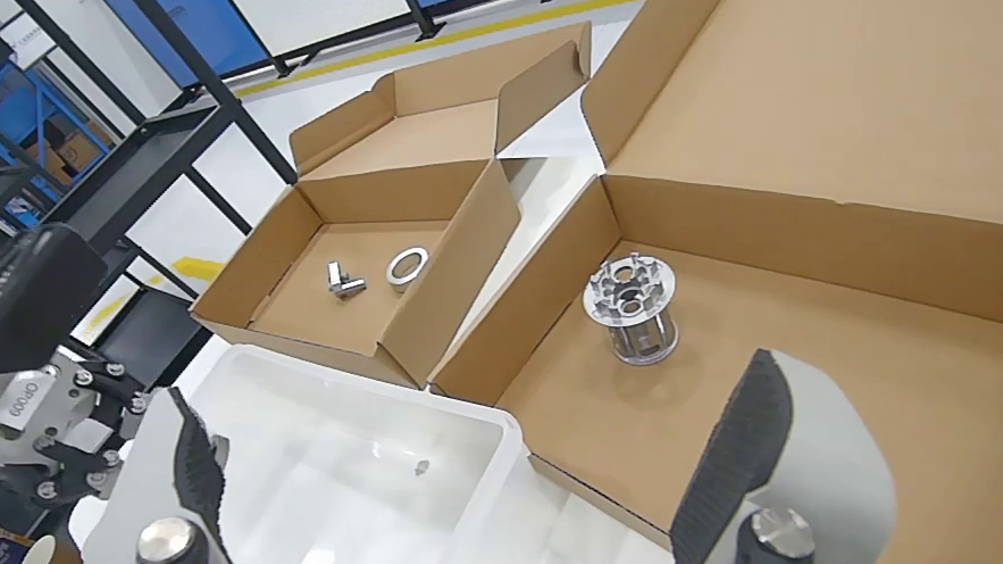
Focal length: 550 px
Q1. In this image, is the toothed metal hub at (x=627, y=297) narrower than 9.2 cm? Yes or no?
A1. Yes

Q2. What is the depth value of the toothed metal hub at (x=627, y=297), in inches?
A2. Maybe 13.1 in.

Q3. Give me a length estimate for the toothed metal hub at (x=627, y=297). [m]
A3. My estimate is 0.074 m.

